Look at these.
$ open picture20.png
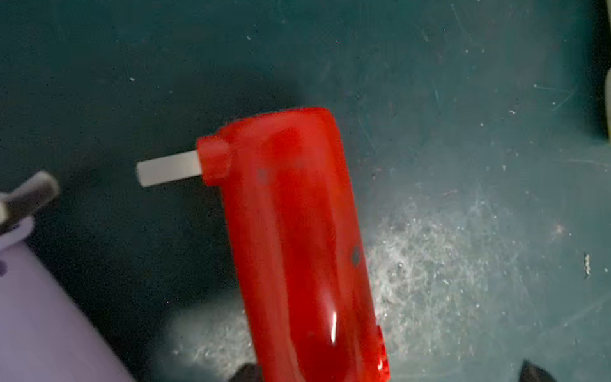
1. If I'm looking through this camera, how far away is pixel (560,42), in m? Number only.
0.159
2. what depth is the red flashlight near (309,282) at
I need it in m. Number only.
0.106
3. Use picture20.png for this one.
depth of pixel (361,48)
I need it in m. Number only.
0.148
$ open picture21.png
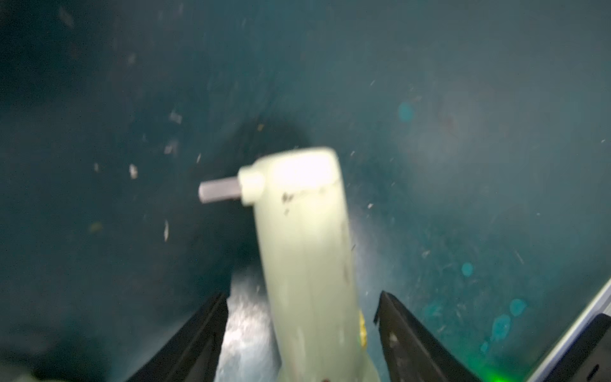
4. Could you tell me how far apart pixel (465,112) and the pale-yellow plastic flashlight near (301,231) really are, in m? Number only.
0.125
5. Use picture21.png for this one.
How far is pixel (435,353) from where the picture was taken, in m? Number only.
0.063
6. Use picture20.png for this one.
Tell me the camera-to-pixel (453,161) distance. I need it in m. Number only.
0.158
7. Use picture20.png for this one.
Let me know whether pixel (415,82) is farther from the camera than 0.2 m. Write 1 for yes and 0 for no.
0
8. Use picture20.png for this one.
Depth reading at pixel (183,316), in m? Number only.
0.151
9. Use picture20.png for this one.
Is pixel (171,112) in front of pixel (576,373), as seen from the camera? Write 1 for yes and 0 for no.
1
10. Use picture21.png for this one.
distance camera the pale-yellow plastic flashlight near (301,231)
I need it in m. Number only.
0.072
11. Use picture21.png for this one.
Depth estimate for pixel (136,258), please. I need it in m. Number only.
0.093
